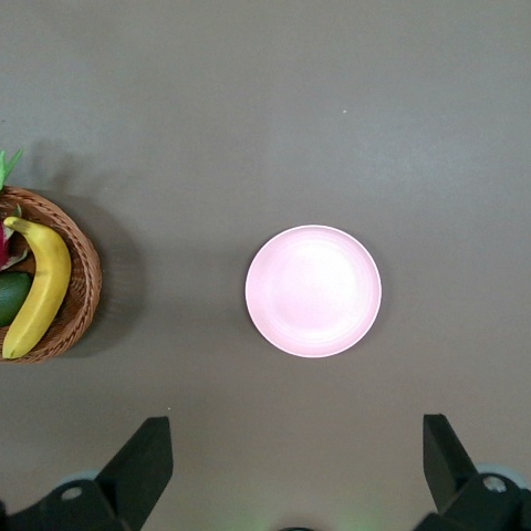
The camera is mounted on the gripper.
Placing a thin print of this photo face up on a lightbox and looking down, which side would the banana appear on: left or right? Answer: Left.
Would panning the wrist camera slightly right bring the wicker basket located at (75, 314) nearer the image centre? Answer: No.
For someone standing behind the camera and looking the same way, is the banana to their left or right? Answer: Left.
